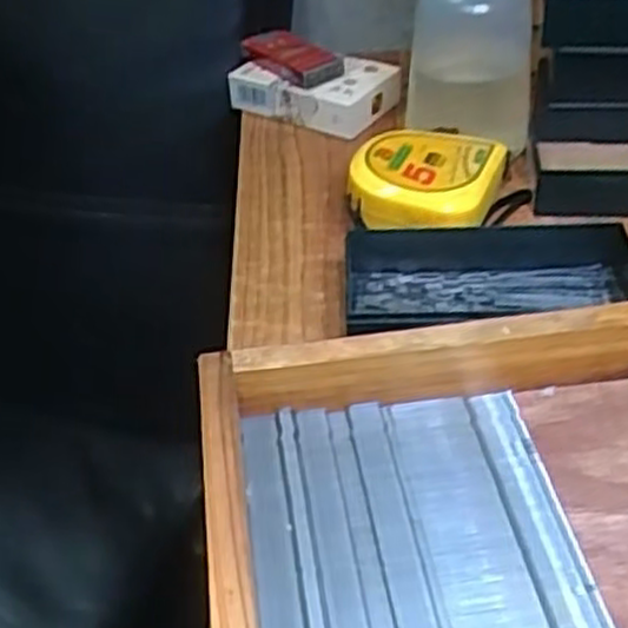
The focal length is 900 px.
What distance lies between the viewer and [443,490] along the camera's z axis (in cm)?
31.6

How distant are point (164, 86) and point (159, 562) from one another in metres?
0.411

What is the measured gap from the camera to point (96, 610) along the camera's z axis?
0.709 meters

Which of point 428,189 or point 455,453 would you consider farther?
point 428,189

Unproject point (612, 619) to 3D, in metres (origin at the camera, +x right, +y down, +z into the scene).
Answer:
(0.088, 0.090, 0.275)

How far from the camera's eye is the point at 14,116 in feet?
2.781

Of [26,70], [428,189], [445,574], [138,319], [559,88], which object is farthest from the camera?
[138,319]

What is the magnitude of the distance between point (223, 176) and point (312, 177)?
0.279m

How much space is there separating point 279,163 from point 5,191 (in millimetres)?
424

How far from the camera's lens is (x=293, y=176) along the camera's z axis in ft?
1.612

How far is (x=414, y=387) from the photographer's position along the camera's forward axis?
344 millimetres

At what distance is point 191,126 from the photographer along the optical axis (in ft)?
2.573

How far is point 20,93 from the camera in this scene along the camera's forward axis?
83.8 cm

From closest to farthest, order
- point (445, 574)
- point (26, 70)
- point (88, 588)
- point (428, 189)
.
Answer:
point (445, 574), point (428, 189), point (88, 588), point (26, 70)

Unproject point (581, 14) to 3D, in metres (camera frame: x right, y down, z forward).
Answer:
(0.134, -0.150, 0.453)

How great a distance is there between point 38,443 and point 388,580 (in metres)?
0.610

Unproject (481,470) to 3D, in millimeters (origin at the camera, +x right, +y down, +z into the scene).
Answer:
(58, 55, 320)

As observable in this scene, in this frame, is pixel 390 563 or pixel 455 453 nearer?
pixel 390 563

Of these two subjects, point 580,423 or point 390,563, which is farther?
point 580,423

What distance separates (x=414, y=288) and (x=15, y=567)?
49.1 cm

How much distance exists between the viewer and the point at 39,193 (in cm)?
82.8

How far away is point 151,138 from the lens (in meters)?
0.814

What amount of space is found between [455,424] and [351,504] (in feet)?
0.179
